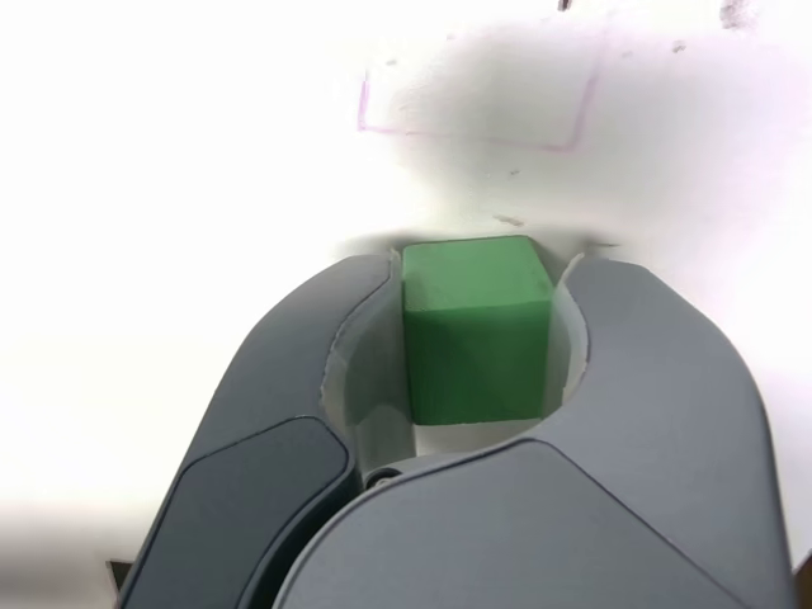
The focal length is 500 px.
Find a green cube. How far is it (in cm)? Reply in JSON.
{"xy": [477, 294], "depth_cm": 12.3}
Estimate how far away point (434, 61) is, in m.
0.13
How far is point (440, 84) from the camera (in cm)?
13.6
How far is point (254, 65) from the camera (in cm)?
13.6
